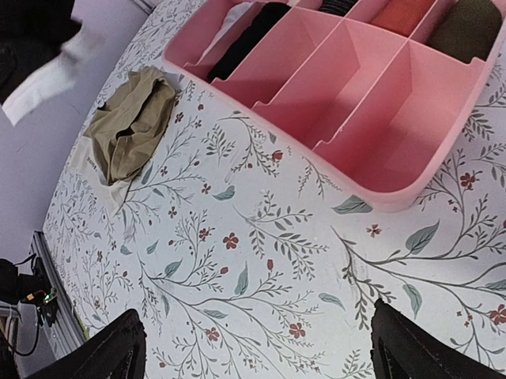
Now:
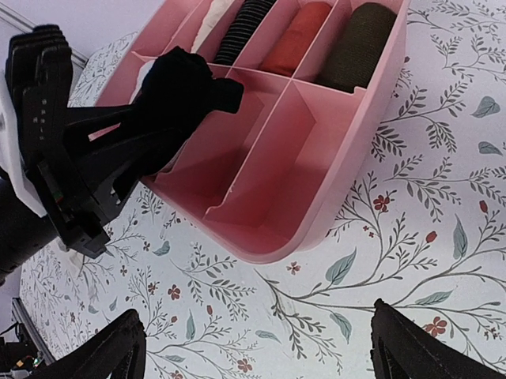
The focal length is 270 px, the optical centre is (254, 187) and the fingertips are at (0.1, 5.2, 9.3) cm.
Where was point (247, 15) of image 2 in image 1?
out of view
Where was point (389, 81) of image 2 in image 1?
[492, 65]
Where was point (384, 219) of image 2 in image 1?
[468, 197]
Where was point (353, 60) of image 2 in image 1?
[465, 37]
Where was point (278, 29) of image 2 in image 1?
out of view
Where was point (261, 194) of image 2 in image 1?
[358, 146]
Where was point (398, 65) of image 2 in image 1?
[495, 58]
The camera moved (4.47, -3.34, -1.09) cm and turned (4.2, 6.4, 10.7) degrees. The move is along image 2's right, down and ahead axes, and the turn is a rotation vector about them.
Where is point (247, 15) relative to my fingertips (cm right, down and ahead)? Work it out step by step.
Same point in image 1: out of view, so can't triangulate
Depth by eye ≈ 22.6 cm
Right of the camera ≈ -0.7 cm
Down from the camera ≈ -16.8 cm
From the fingertips = (right, down, depth) - fingertips = (-0.7, -16.8, 22.6) - (0.1, 5.2, 9.3) = (-0.8, -22.0, 13.3) cm
Would the fingertips close on that exact spot? no
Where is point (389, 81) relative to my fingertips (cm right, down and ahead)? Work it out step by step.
Same point in image 1: (492, 65)
Lens distortion: too large to triangulate
Depth by eye ≈ 16.5 cm
Right of the camera ≈ 9.6 cm
Down from the camera ≈ -7.5 cm
From the fingertips = (right, down, depth) - fingertips = (9.6, -7.5, 16.5) - (0.1, 5.2, 9.3) = (9.5, -12.7, 7.2) cm
Would the fingertips close on that exact spot? no
